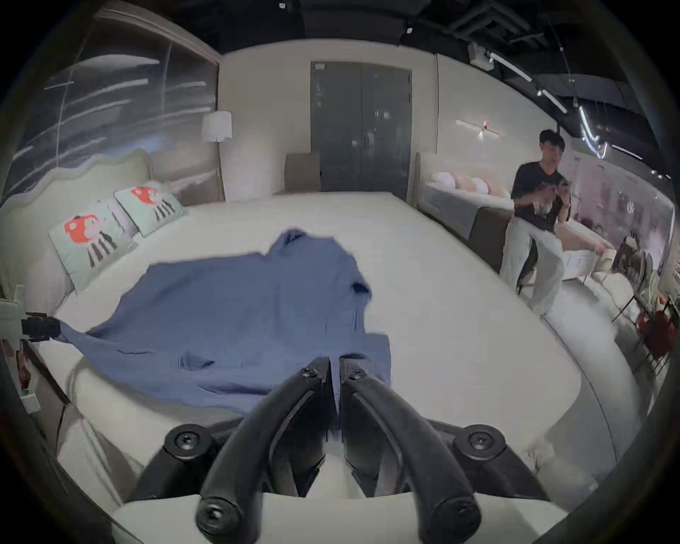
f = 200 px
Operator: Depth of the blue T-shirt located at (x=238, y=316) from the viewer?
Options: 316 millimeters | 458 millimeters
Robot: 316 millimeters
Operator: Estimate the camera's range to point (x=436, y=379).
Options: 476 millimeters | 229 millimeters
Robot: 229 millimeters
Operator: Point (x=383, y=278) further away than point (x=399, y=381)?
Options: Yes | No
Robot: Yes
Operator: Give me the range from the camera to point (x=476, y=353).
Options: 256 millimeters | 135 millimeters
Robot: 256 millimeters
